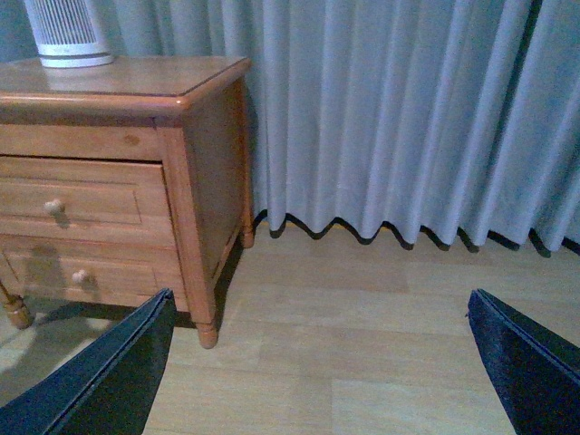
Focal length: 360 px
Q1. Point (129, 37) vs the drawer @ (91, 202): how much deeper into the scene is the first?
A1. 0.281 m.

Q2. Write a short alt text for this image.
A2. A gripper's view of a wooden chest of drawers next to a pale curtain.

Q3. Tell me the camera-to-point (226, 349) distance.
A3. 0.741 m.

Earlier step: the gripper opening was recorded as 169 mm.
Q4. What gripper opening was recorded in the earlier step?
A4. 169 mm

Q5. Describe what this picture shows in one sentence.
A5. A wooden cabinet with round-knobbed drawers stands on a pale floor beside a long light blue-grey curtain, with two dark gripper fingers reaching in from the bottom corners.

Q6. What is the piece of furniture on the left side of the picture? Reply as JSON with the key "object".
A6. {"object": "wooden cabinet with drawers"}

